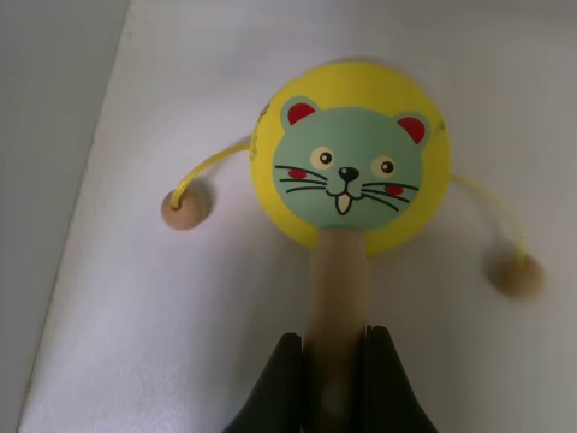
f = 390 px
Prompt: Measured from the camera, is the surface at column 313, row 283 farther than the surface at column 180, row 53? True or false?
Response: false

Prompt: Along the viewing direction, how far away is the surface at column 456, row 308? Answer in a sentence.
Response: The scene depth at the surface at column 456, row 308 is 10.3 cm.

Prompt: Give me the direct distance from the surface at column 267, row 338 to the surface at column 456, row 308. Answer in a sentence.
Response: Measured in 3D, the distance from the surface at column 267, row 338 to the surface at column 456, row 308 is 5.1 cm.

Prompt: In the actual world, the surface at column 313, row 283 is how far from the surface at column 474, row 214? Answer in a sentence.
Response: Measured point to point, the surface at column 313, row 283 and the surface at column 474, row 214 are 5.0 cm apart.

Prompt: I'm wondering how far the surface at column 558, row 235 is from the surface at column 196, row 108. Answer in a sentence.
Response: The segment joining the surface at column 196, row 108 and the surface at column 558, row 235 has a length of 10.7 cm.

